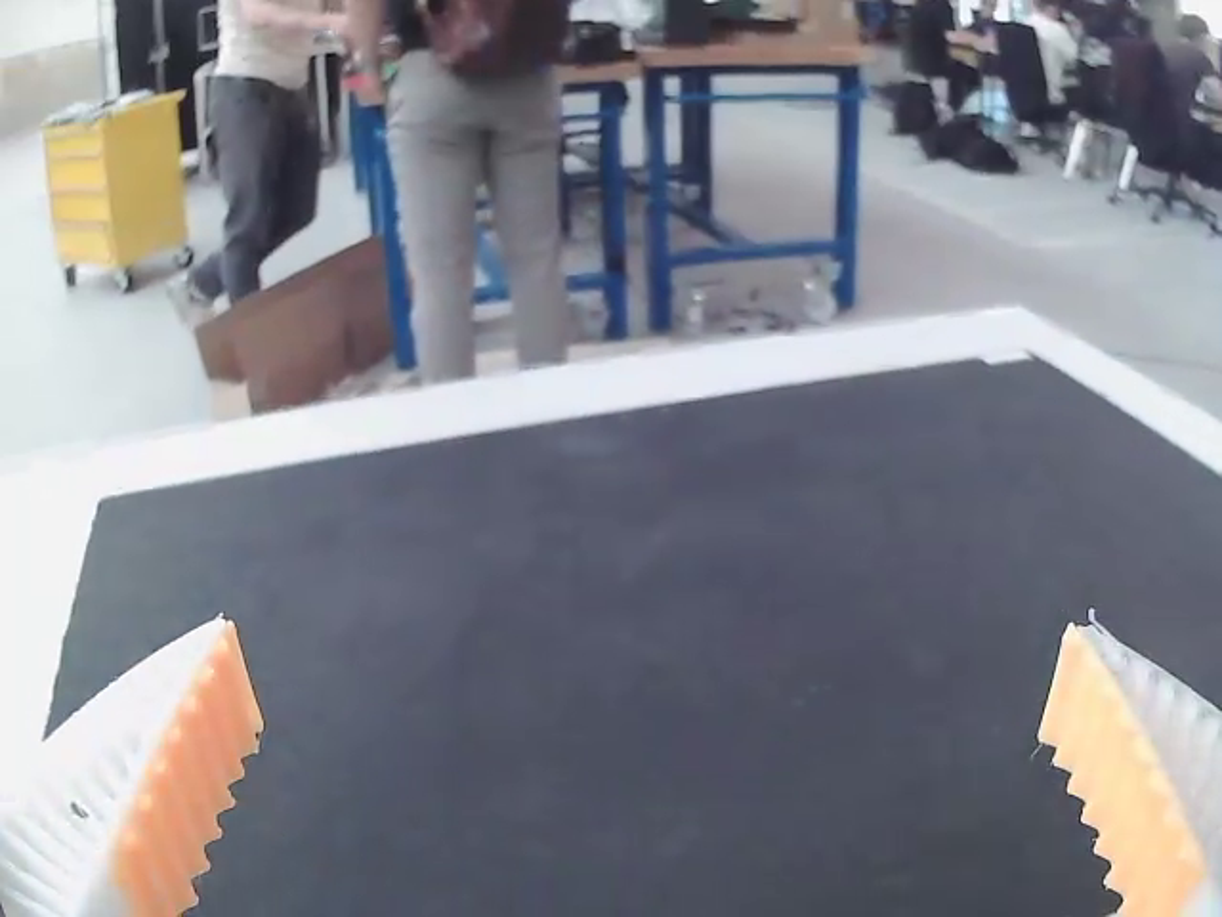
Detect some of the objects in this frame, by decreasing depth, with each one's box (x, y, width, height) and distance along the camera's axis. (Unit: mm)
1. black bag: [892, 82, 46, 54]; 6935 mm
2. black bag: [918, 115, 102, 59]; 6207 mm
3. black office chair: [997, 23, 72, 128]; 6031 mm
4. black office chair: [1109, 38, 107, 187]; 5257 mm
5. yellow drawer cabinet: [44, 92, 149, 200]; 4379 mm
6. clear plastic bottle: [802, 266, 36, 59]; 3524 mm
7. clear plastic bottle: [682, 287, 26, 51]; 3454 mm
8. blue metal workbench: [638, 36, 231, 296]; 3213 mm
9. brown cardboard box: [197, 239, 196, 172]; 3028 mm
10. black bag: [563, 21, 63, 44]; 2922 mm

